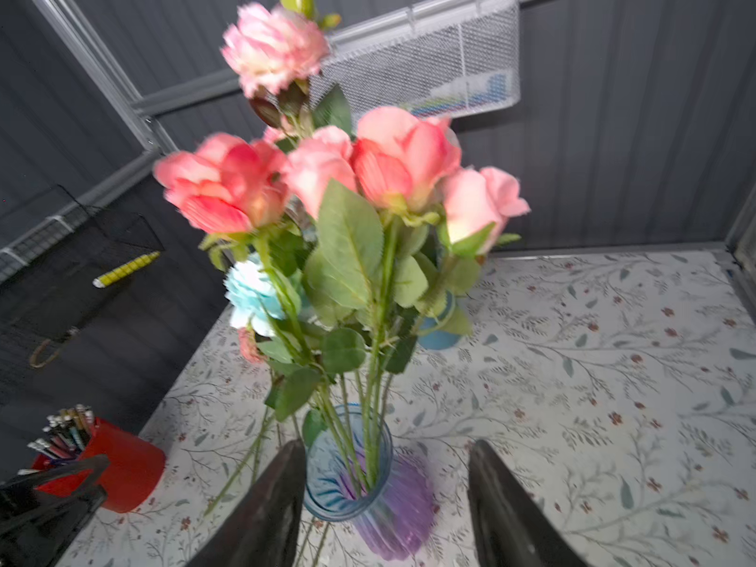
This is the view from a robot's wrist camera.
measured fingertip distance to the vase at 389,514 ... 0.320 m
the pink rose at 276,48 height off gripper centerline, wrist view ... up: 0.119 m
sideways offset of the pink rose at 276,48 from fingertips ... left: 0.069 m
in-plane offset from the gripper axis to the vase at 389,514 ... right: 0.006 m, then down: 0.288 m
